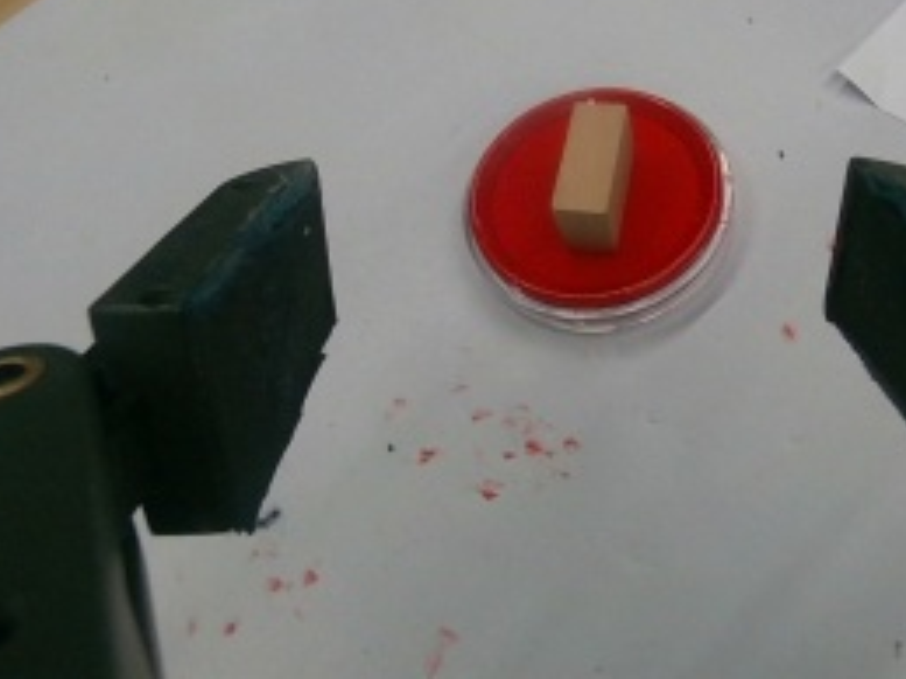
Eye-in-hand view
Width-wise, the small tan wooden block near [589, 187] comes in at 1.8 centimetres.
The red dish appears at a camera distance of 21.4 centimetres.
